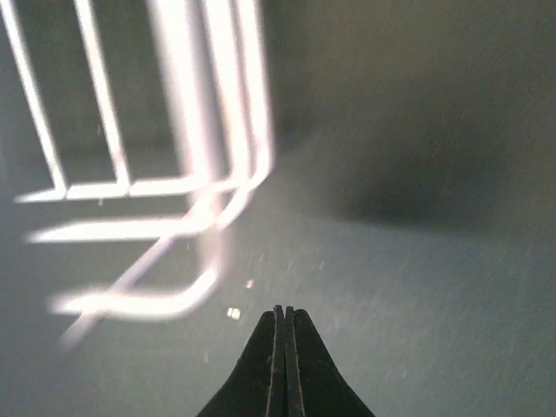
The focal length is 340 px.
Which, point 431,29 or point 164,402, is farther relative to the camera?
point 164,402

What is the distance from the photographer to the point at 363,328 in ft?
0.436

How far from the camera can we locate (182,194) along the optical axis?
0.458 feet

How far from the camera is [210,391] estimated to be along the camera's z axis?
0.167 m

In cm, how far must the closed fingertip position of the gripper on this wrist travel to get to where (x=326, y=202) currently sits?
4.8

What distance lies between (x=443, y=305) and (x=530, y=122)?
0.215 ft

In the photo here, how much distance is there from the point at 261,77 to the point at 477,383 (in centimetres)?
13.7

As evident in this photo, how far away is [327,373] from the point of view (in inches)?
2.33

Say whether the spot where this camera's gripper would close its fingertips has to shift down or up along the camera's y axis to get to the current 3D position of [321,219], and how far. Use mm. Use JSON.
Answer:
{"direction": "up", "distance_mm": 30}

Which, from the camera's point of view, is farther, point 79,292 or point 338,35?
point 79,292

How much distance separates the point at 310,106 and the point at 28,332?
20.7cm

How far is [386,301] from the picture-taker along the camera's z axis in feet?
0.417

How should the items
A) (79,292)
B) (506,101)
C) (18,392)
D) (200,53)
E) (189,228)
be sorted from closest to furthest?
(506,101) → (200,53) → (189,228) → (79,292) → (18,392)

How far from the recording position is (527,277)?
0.110m

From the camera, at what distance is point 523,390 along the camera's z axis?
0.121 metres

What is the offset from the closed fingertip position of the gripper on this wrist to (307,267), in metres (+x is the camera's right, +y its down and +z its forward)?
(0.010, -0.011, 0.037)

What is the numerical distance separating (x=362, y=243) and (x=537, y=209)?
0.179ft

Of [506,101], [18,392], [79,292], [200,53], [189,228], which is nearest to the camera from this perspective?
[506,101]

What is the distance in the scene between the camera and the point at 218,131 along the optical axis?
0.128 m

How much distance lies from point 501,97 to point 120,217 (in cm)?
15.1

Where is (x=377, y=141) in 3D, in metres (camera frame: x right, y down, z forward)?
(0.034, -0.023, 0.113)

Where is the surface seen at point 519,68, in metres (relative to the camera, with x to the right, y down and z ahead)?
(0.070, -0.041, 0.096)

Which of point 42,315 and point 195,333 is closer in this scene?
point 195,333

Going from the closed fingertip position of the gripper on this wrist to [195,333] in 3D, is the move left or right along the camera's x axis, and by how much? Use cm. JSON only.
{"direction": "left", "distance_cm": 4.0}

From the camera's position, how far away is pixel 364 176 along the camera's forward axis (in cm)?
11.7

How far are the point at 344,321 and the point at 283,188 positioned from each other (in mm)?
58

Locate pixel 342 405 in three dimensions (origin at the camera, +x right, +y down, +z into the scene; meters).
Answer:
(0.010, 0.029, 0.050)
